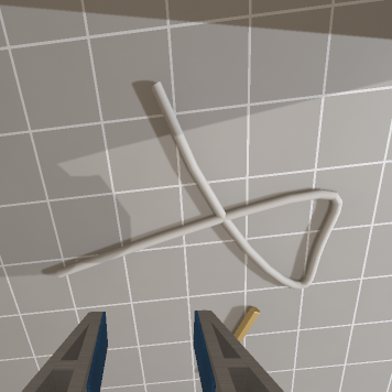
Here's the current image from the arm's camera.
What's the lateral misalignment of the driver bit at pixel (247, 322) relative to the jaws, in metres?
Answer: 0.069 right
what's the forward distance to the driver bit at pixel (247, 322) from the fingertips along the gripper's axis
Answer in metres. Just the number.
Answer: 0.096
